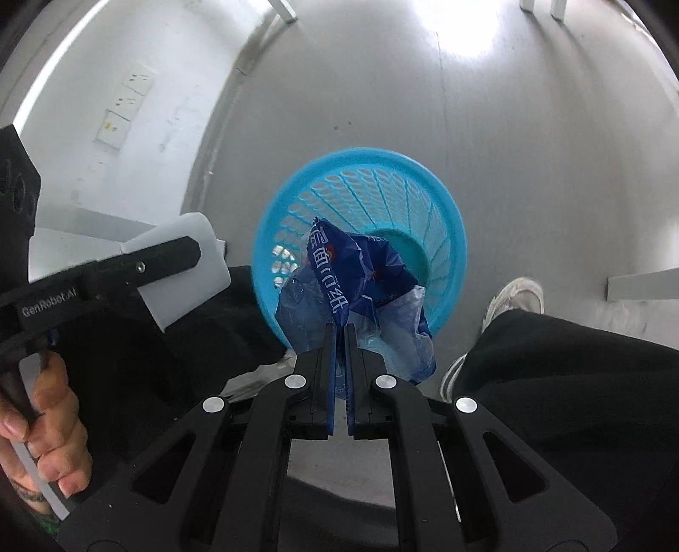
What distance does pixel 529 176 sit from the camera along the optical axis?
1.431 feet

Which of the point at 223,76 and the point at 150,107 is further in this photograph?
the point at 223,76

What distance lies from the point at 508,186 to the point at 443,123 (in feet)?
0.696

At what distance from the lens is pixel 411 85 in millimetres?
550

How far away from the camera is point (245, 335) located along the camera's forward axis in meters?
0.357

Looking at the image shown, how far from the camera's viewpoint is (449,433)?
6.1 cm

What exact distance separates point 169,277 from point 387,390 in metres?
0.114

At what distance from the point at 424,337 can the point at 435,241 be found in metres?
0.275

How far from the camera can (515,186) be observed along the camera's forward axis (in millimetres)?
450

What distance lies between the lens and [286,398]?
0.231 ft

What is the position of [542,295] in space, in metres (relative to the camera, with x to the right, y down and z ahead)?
(0.406, 0.052, 0.396)

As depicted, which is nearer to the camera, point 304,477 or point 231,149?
point 304,477

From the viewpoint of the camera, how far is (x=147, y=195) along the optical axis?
0.572m

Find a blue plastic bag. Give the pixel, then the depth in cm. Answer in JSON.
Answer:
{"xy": [361, 280], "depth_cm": 13.8}

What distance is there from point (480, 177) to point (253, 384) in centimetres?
67.9

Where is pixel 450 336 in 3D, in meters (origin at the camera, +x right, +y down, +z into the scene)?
(0.228, 0.136, 0.477)

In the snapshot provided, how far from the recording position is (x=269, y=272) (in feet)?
1.156

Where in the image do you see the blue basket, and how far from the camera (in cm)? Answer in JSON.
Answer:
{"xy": [449, 212], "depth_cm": 26.3}

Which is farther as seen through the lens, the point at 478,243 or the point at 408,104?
the point at 408,104
